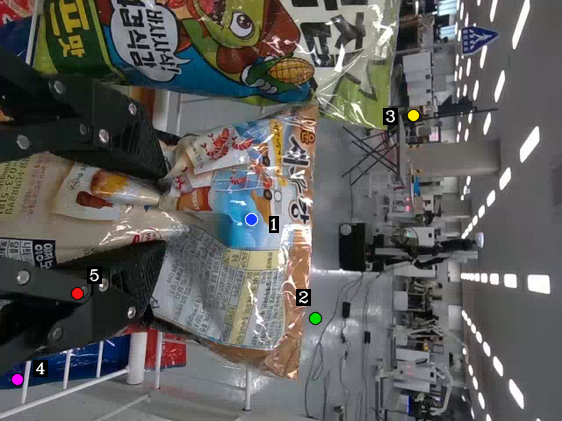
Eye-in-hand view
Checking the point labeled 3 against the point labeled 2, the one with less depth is the point labeled 2.
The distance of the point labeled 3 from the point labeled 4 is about 615.2 centimeters.
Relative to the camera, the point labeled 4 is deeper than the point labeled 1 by 5.0 centimeters.
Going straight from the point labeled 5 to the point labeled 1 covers 8.1 centimeters.
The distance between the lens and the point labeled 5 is 11.6 centimeters.
